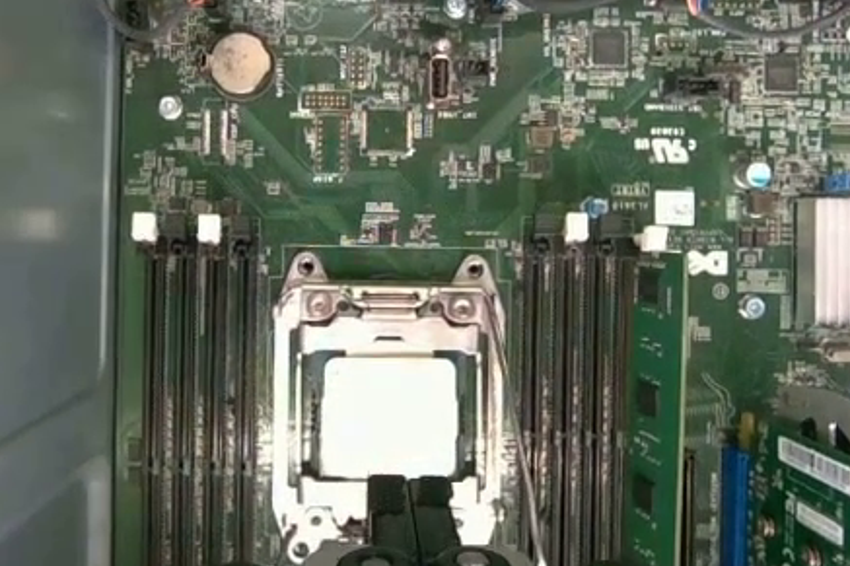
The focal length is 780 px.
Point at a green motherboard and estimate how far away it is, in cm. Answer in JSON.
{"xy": [648, 172], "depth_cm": 25.7}
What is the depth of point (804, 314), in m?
0.250
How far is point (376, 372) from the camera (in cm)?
24.8
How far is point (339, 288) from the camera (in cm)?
25.1
